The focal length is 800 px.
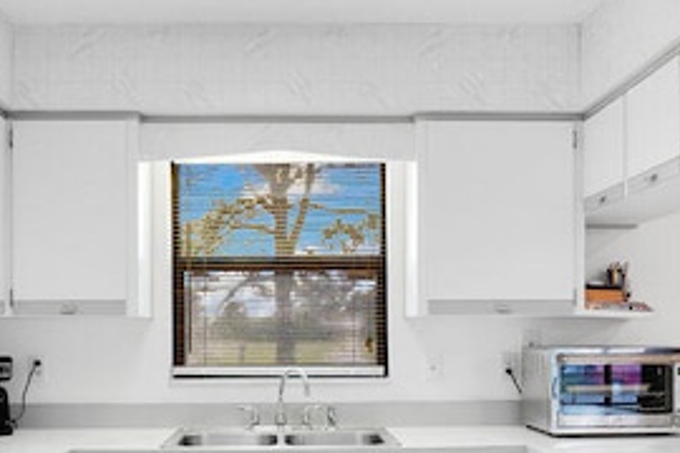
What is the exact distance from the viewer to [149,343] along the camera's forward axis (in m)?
3.24

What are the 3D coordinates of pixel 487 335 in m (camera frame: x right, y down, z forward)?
(0.60, 0.46, 3.34)

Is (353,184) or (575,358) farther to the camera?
(353,184)

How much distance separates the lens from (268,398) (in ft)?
10.6

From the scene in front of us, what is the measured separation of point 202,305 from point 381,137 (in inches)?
39.5

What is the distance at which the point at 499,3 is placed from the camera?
9.90 ft

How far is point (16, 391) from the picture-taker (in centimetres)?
313

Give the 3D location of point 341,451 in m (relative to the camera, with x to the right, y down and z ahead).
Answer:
(0.00, 0.76, 2.63)

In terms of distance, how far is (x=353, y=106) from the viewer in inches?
124

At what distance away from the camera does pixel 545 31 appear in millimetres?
3237

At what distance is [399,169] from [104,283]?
4.25 feet

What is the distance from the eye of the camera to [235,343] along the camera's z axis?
3.32 metres

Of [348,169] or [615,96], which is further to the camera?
[348,169]

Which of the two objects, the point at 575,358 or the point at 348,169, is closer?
the point at 575,358

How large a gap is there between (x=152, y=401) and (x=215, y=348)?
0.34m

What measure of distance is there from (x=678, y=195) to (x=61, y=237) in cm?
218

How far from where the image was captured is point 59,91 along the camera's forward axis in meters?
3.05

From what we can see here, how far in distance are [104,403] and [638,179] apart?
2155 millimetres

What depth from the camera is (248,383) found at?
128 inches

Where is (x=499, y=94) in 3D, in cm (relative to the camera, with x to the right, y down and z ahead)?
(60, -48, 319)

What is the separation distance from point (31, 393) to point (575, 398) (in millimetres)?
2112
